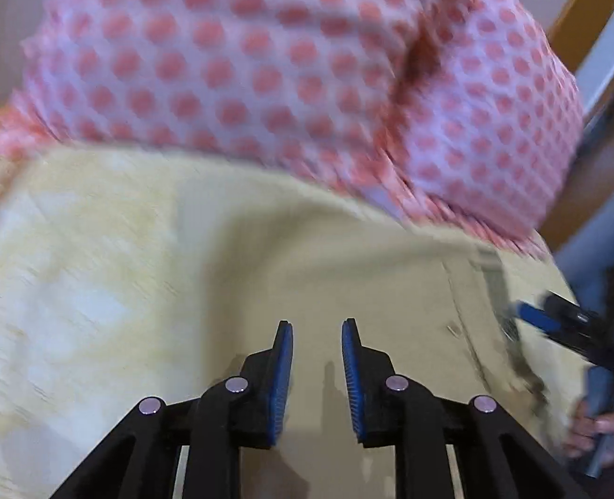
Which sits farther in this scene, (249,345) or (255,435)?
(249,345)

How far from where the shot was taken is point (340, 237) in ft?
0.783

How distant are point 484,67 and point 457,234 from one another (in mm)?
243

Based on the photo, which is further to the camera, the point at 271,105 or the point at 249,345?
the point at 271,105

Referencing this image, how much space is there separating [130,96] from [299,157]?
182 millimetres

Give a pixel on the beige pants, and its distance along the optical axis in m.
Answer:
[367,279], 0.220 m

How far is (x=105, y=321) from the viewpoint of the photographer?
0.138m

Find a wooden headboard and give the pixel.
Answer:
[602,21]

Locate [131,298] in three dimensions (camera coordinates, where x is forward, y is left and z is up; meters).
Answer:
(0.154, 0.109, -0.030)

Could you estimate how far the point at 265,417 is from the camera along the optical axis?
0.222ft

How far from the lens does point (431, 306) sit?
0.753 feet

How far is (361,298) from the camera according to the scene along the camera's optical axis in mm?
209

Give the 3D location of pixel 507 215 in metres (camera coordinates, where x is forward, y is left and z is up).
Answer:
(0.395, -0.332, 0.060)

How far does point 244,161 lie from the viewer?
0.276m

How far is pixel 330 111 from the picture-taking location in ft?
0.874

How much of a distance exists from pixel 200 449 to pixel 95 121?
289mm

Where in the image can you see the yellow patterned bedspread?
[62, 289]

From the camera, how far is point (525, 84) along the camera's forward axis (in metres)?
0.264

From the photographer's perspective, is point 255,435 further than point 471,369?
No

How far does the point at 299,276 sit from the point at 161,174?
15.4 centimetres
